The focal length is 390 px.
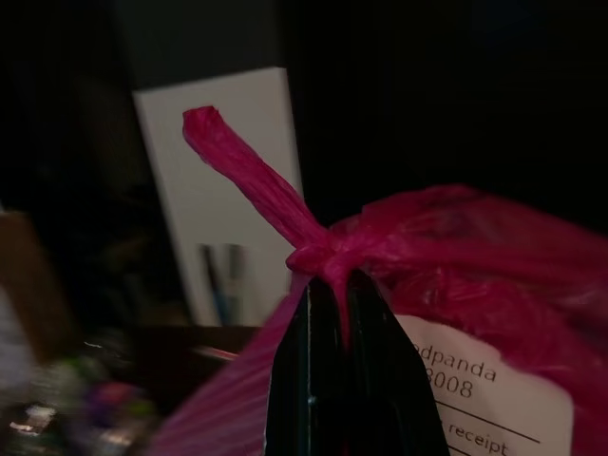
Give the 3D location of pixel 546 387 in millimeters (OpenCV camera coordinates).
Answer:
(62, 41, 98)

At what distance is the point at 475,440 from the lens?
96 millimetres

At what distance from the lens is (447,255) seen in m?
0.119

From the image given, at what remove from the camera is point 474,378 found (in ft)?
0.331

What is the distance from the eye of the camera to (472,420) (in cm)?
9.8

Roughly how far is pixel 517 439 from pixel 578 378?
0.077 ft

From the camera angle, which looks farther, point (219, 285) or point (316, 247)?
point (219, 285)

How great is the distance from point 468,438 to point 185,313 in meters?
0.741

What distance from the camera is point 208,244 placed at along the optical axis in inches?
27.72

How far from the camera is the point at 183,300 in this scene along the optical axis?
76.6cm

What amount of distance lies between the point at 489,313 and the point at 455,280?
0.013 metres

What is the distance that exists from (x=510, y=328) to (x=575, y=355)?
0.017m

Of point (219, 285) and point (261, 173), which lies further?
point (219, 285)

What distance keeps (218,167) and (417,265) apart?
0.067 meters

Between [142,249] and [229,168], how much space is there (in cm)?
84.8

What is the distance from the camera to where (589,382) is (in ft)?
0.327

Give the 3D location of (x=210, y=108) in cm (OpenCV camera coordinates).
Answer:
(-3.0, -3.7, 12.2)

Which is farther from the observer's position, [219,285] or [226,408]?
[219,285]

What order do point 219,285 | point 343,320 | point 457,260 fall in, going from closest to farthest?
point 343,320 → point 457,260 → point 219,285

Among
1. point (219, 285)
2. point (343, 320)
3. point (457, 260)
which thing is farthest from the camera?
point (219, 285)

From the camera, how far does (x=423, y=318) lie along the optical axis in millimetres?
111

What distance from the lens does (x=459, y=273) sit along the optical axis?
11.8 cm

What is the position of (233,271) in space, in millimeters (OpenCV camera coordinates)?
(-126, 83, 692)
